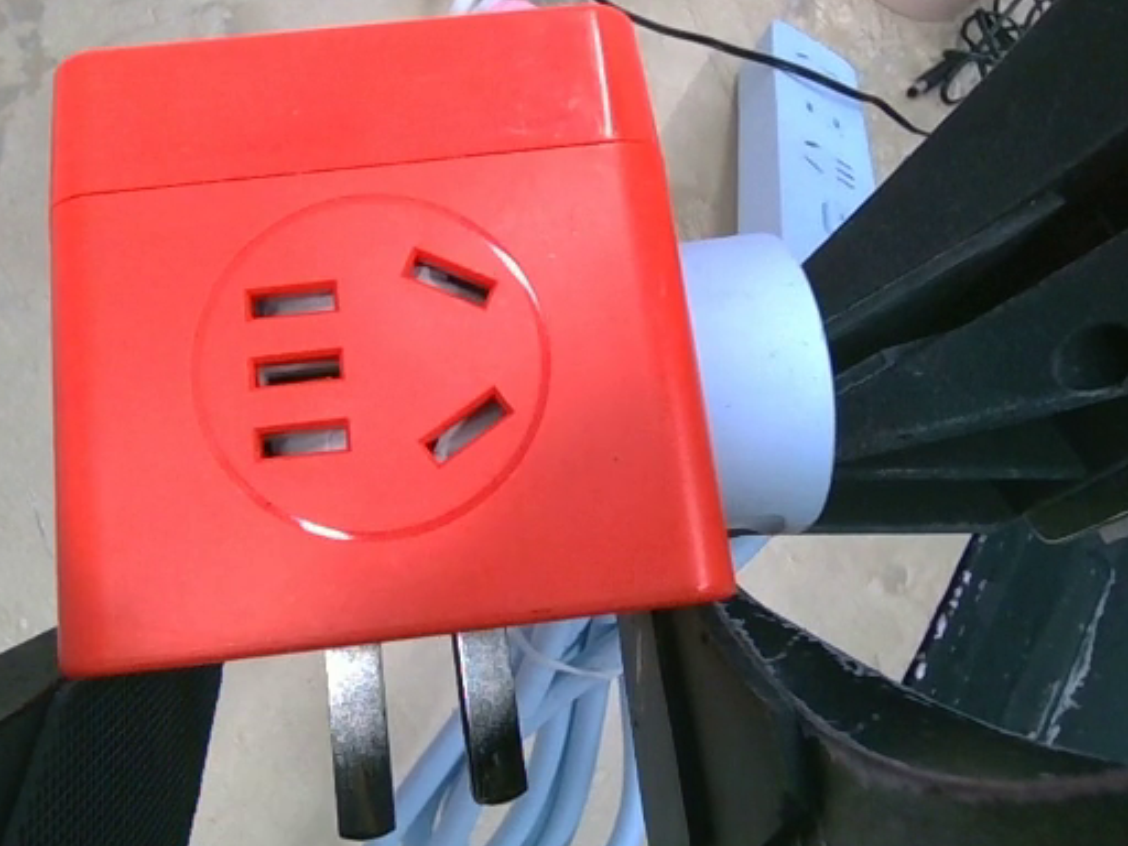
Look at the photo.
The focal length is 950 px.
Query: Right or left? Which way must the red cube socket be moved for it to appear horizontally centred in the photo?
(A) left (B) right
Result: (B) right
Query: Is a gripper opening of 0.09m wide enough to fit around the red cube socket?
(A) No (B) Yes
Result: (B) Yes
